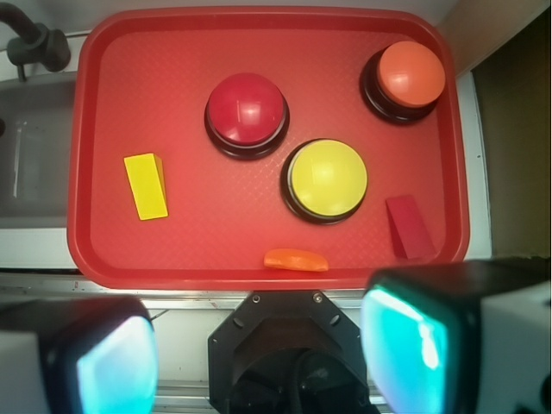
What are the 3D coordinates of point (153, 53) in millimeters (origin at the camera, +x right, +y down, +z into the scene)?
(-131, -191, 332)

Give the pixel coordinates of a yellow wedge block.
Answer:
(146, 185)

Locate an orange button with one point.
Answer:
(405, 79)

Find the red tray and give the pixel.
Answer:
[191, 249]

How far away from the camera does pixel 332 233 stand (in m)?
0.317

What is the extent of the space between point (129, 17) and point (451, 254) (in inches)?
18.18

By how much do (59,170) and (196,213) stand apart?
0.175 m

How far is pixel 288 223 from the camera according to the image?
0.317m

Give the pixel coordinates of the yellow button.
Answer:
(327, 178)

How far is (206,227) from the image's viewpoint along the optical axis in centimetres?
31.5

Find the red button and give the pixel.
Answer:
[246,113]

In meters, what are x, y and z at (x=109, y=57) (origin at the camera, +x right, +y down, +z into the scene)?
(-0.185, -0.187, 0.330)

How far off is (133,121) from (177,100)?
5.6cm

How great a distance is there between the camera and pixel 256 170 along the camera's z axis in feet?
1.055

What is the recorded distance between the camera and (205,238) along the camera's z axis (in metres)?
0.314

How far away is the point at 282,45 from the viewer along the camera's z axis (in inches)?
13.20

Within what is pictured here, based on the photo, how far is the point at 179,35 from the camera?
335mm

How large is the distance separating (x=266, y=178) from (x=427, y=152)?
0.194m

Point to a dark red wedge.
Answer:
[410, 226]

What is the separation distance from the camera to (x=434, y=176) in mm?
325
